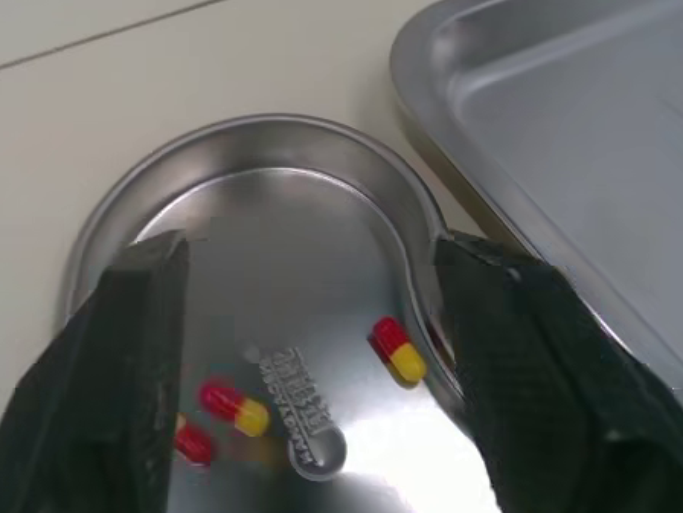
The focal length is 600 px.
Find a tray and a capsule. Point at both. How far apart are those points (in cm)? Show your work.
Tray: pixel (596, 38), depth ≈ 24.7 cm
Capsule: pixel (223, 402), depth ≈ 16.2 cm
Difference in the image plane ≈ 19.2 cm
Depth difference = 24.7 − 16.2 = 8.5 cm
Total distance = √(difference in the image plane² + depth difference²) = √(19.2² + 8.5²) = 21.0 cm
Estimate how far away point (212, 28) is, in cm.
26.3
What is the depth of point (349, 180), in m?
0.197
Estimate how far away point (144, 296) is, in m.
0.074
